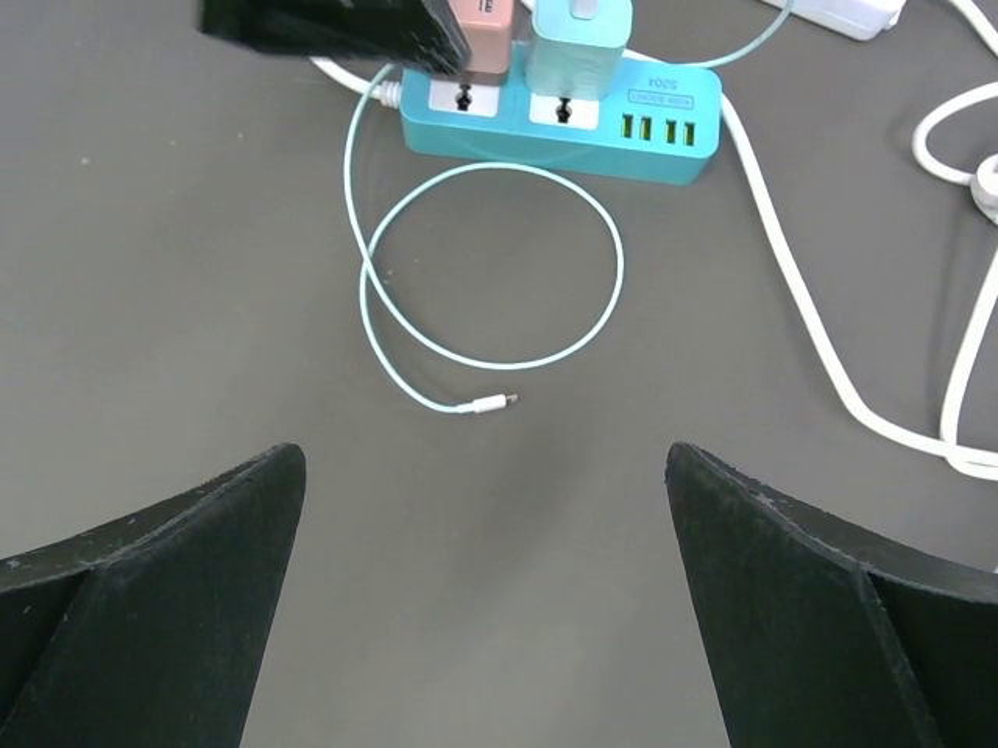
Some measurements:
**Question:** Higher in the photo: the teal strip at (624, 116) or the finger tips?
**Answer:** the teal strip at (624, 116)

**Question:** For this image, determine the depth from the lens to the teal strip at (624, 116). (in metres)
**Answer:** 0.301 m

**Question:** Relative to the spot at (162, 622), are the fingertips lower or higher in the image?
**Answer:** higher

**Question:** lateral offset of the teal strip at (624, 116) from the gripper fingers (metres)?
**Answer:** right by 0.067 m

